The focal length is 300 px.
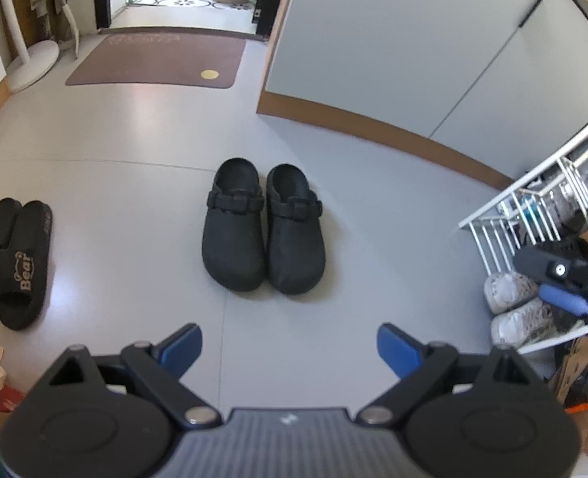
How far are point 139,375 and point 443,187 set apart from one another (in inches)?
37.99

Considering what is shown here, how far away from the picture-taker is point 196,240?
22.39 inches

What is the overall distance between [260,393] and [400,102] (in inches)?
29.48

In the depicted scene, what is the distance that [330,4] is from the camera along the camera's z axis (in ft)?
1.541

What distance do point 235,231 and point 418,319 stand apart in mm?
445

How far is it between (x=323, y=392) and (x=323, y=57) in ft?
2.319

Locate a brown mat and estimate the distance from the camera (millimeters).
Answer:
(157, 60), 793 millimeters

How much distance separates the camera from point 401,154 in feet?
2.835

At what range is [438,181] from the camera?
86.7cm

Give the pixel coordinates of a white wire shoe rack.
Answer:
[534,197]

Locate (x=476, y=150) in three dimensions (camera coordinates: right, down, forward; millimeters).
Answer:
(588, -293, 809)

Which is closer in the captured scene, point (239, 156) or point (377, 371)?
point (377, 371)

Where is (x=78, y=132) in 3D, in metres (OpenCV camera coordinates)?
(-0.568, -0.294, 0.605)

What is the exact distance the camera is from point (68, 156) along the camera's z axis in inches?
22.37

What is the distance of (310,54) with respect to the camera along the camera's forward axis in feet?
1.938

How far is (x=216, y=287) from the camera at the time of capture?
1.766ft

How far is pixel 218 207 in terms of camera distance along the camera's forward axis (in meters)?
0.530

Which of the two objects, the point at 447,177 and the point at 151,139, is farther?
the point at 447,177

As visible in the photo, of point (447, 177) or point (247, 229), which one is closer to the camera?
point (247, 229)
